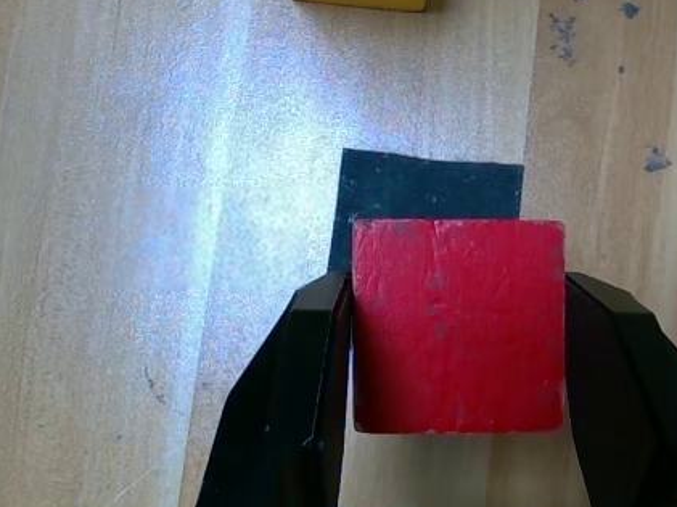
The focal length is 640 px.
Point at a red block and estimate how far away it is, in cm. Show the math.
Position in the image: (459, 324)
Endpoints: (459, 219), (459, 433)
Span in pixels = 433 − 219 = 214 px
True span ≈ 4.1 cm
Depth = focal length × true span ÷ span in pixels = 640 × 4.1 ÷ 214 = 12.3 cm
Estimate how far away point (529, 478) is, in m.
0.16
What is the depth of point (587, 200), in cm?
16.9
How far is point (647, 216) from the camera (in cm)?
16.8
